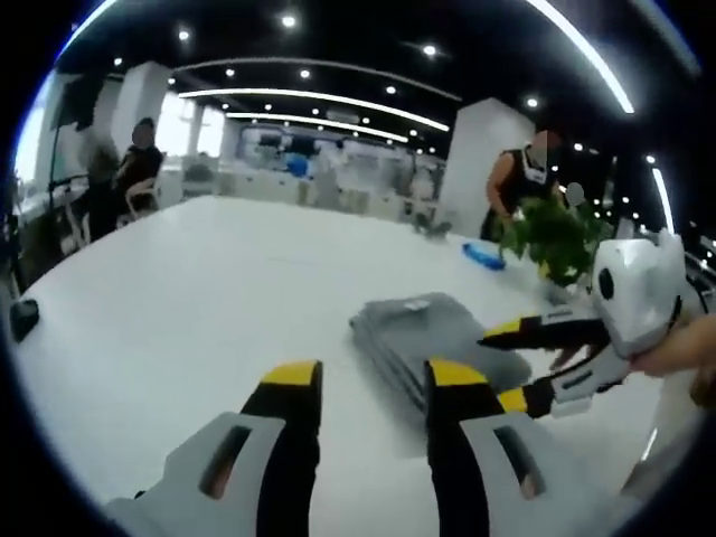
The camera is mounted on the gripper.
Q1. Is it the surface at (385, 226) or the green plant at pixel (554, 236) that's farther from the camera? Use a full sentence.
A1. Between the surface at (385, 226) and the green plant at pixel (554, 236), the one lying at greater depth is the surface at (385, 226).

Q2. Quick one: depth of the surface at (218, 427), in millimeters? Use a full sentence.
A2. The depth of the surface at (218, 427) is 51 mm.

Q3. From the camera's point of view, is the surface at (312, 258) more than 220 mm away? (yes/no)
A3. Yes

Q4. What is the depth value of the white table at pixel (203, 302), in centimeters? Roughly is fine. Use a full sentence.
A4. The distance from the camera to the white table at pixel (203, 302) is 26 cm.

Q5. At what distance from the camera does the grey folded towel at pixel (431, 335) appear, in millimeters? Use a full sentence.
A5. The grey folded towel at pixel (431, 335) appears at a camera distance of 270 mm.

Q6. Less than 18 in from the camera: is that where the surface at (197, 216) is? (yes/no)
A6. No

